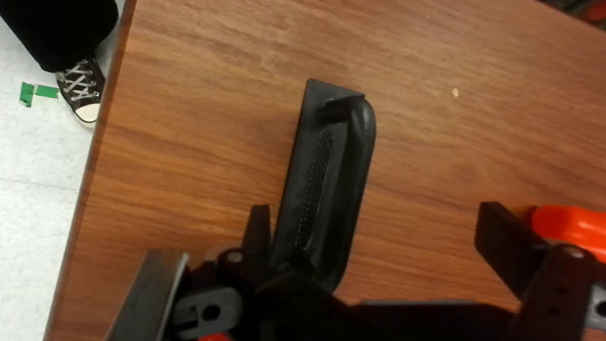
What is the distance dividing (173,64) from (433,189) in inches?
6.56

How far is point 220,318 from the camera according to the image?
0.373 feet

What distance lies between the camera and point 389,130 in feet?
0.741

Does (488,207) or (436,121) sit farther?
(436,121)

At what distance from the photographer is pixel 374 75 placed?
8.69 inches

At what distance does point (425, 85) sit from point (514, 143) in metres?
0.075

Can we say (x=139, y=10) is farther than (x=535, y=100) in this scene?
No

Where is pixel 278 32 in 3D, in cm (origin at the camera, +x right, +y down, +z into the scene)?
(-1.3, -7.4, 20.5)

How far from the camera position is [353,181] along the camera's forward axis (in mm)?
166

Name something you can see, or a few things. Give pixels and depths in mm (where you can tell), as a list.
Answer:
- black sneaker (82,90): 827 mm
- black pull handle (333,186)
- floor (16,155): 821 mm

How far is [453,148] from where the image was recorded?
0.780 ft

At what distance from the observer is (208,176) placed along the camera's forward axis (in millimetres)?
202

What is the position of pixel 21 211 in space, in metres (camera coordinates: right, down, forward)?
(-0.610, 0.090, 0.830)

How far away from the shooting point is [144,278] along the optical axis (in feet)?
0.339

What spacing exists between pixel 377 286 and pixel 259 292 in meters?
0.157

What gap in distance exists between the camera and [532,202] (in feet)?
0.843

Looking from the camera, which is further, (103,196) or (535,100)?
(535,100)

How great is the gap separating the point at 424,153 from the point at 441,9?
0.086 m
